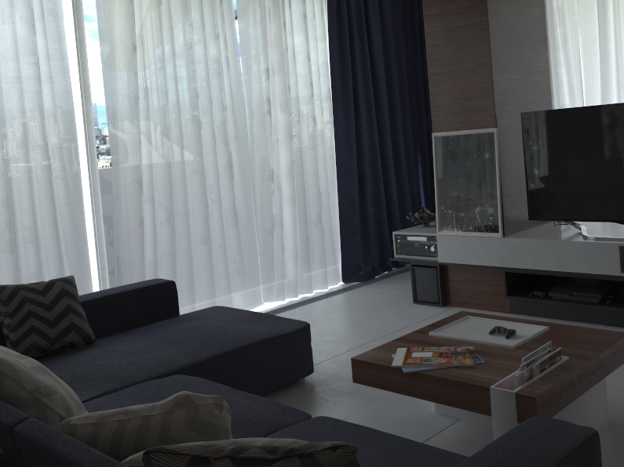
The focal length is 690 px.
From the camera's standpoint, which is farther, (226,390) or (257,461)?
(226,390)

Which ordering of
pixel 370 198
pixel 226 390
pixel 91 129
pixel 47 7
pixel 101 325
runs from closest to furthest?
pixel 226 390 → pixel 101 325 → pixel 47 7 → pixel 91 129 → pixel 370 198

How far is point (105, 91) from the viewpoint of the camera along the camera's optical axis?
14.1 ft

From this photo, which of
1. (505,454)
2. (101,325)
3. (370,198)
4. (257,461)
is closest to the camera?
(257,461)

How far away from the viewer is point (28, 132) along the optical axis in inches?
159

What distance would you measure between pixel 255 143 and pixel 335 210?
3.30 feet

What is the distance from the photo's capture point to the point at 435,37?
4563 millimetres

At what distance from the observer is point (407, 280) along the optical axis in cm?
578

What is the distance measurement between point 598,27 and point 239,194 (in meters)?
3.05

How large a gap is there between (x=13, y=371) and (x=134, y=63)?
9.12 feet

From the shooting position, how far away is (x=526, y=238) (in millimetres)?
4298

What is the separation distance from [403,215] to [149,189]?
2.67m

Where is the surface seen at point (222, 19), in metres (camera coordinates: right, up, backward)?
(-0.64, 1.52, -4.85)

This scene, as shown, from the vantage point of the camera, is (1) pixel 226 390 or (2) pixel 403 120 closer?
(1) pixel 226 390

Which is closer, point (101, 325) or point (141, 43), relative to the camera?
point (101, 325)

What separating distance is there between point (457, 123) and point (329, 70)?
5.06ft

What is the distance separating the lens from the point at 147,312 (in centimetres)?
389

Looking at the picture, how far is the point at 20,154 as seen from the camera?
13.2ft

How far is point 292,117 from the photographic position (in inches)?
214

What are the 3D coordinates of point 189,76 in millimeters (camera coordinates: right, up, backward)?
(-840, 1077, -4692)

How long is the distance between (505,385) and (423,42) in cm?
450

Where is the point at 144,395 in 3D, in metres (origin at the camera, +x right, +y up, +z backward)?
(-0.63, -0.61, -2.71)

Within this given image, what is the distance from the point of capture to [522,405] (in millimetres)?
2302
